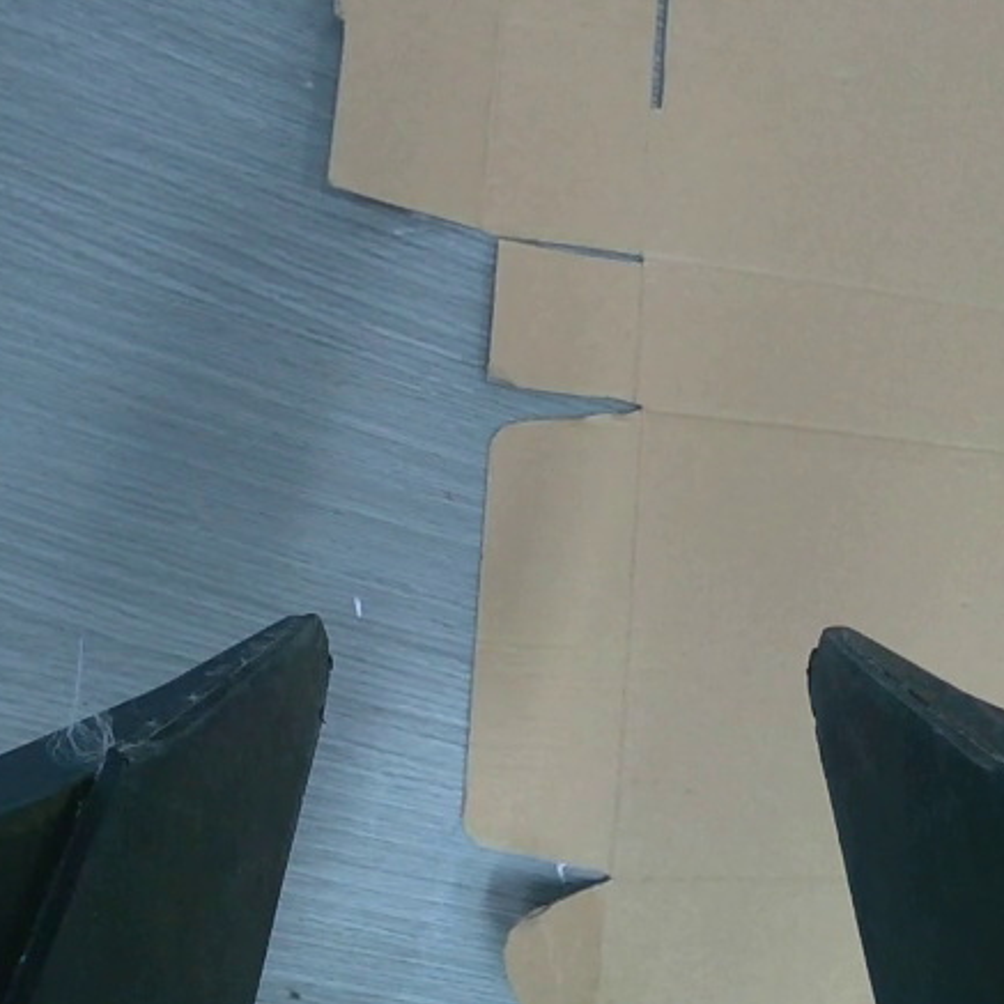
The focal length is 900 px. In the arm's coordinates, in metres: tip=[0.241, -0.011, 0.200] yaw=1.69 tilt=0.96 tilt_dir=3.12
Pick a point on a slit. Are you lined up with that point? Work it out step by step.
Slit: at (660, 17)
Going straight down, the gripper lands at: (459, 602)
Error right in the image ≈ 0.074 m
Error up in the image ≈ 0.234 m
Image right, in the arm's axes = (cos(yaw), sin(yaw)) = (cos(1.69), sin(1.69)) = (-0.119, 0.993)
Image up, in the arm's axes = (-sin(yaw), cos(yaw)) = (-0.993, -0.119)
Move = error right × image right + error up × image up = 0.074 × (-0.119, 0.993) + 0.234 × (-0.993, -0.119) = (-0.241, 0.046) m
Goal = tip + move = (0.241, -0.011) + (-0.241, 0.046) = (0.000, 0.035) m
Length of the move = √((-0.241)² + 0.046²) = 0.245 m
Lined up (within 0.02 m)? 0.245 ≥ 0.02, so no
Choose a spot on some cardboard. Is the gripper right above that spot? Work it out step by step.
Cardboard: at (931, 226)
Going straight down, the gripper lands at: (459, 602)
Error right in the image ≈ 0.194 m
Error up in the image ≈ 0.160 m
Image right, in the arm's axes = (cos(yaw), sin(yaw)) = (cos(1.69), sin(1.69)) = (-0.119, 0.993)
Image up, in the arm's axes = (-sin(yaw), cos(yaw)) = (-0.993, -0.119)
Move = error right × image right + error up × image up = 0.194 × (-0.119, 0.993) + 0.160 × (-0.993, -0.119) = (-0.182, 0.174) m
Goal = tip + move = (0.241, -0.011) + (-0.182, 0.174) = (0.059, 0.163) m
Length of the move = √((-0.182)² + 0.174²) = 0.252 m
Lined up (within 0.02 m)? 0.252 ≥ 0.02, so no
